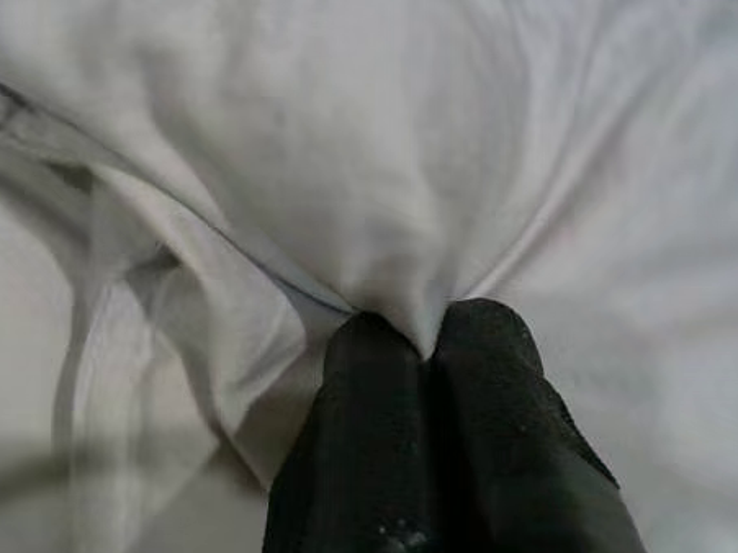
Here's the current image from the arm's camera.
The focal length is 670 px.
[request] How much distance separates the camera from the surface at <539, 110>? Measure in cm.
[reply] It's 9.9 centimeters away.
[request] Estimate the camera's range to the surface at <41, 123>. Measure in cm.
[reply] I'd estimate 8.9 centimeters.
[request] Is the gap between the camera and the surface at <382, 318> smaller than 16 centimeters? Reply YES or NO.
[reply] YES
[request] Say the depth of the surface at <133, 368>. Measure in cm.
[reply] The camera is 9.8 centimeters from the surface at <133, 368>.
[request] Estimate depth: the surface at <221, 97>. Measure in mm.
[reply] The depth is 80 millimeters.
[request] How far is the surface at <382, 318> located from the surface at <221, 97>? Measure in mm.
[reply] Roughly 34 millimeters.
